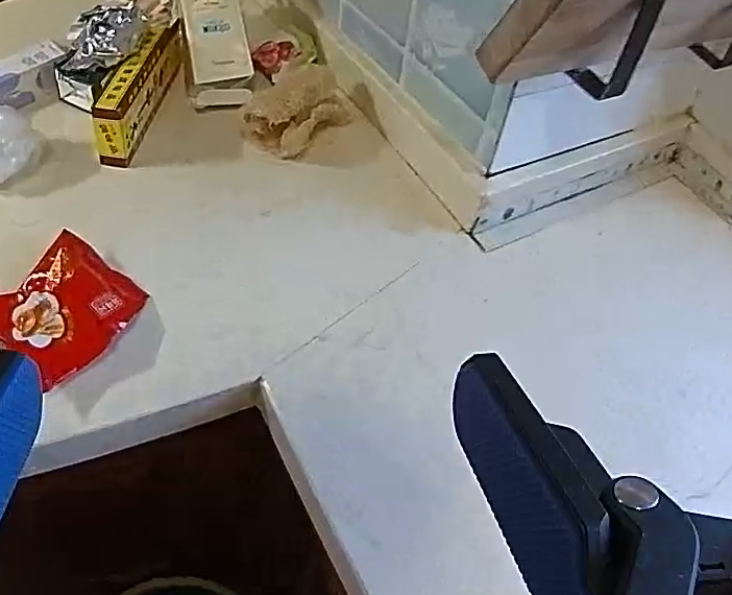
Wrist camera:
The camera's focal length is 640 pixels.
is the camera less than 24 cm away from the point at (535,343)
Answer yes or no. no
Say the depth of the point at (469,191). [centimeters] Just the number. 48.7
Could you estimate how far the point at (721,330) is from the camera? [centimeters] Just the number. 48.6
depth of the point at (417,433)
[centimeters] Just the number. 39.6
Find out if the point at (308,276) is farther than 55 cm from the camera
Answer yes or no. no
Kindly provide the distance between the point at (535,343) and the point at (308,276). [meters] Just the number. 0.167
